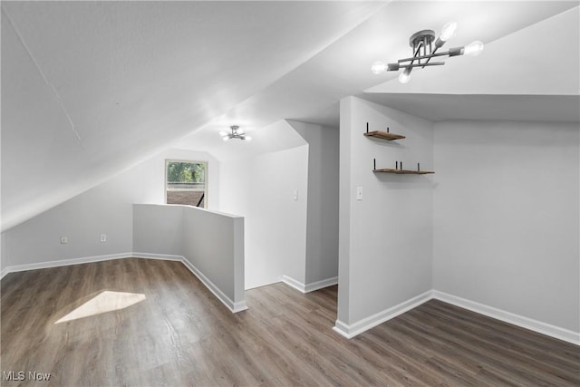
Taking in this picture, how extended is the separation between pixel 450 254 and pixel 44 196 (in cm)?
394

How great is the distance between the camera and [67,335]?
90.2 inches

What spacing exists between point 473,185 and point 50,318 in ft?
15.5

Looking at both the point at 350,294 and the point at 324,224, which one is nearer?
the point at 350,294

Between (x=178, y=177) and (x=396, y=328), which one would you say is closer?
(x=396, y=328)

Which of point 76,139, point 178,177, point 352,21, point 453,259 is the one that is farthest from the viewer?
point 178,177

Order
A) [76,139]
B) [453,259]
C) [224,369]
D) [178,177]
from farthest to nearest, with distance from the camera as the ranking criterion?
[178,177], [453,259], [224,369], [76,139]

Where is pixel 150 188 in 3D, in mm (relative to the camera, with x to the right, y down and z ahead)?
(-2755, -108, 5082)

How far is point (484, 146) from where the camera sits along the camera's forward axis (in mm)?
2855

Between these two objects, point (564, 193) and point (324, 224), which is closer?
point (564, 193)

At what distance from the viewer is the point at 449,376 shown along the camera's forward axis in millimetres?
1886

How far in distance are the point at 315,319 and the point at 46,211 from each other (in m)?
4.51

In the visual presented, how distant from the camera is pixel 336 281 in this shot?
3709mm

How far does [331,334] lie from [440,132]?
264 cm

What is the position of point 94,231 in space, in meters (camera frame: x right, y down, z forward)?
(-3.46, 0.68, 4.55)

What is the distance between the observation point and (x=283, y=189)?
12.7 feet

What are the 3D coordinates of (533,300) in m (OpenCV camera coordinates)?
(2.40, 1.06, 2.54)

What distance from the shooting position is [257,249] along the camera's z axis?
446 centimetres

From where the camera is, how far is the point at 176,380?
1793 mm

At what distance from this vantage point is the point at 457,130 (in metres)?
3.04

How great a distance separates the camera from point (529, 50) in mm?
1649

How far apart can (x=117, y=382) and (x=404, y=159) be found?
317 centimetres

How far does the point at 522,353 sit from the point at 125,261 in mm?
5447
